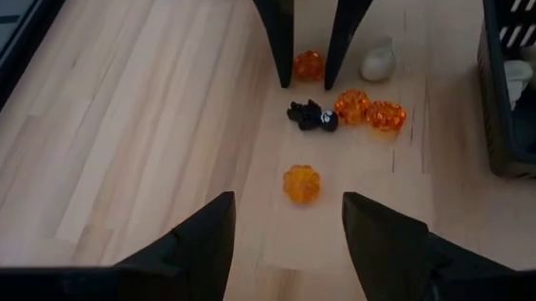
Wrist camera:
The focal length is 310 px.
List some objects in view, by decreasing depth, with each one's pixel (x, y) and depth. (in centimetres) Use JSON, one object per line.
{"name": "black spider toy", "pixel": [309, 116], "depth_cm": 20.7}
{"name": "white ghost figurine", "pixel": [379, 64], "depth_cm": 20.5}
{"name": "white ghost figurine", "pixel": [518, 74], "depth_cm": 17.2}

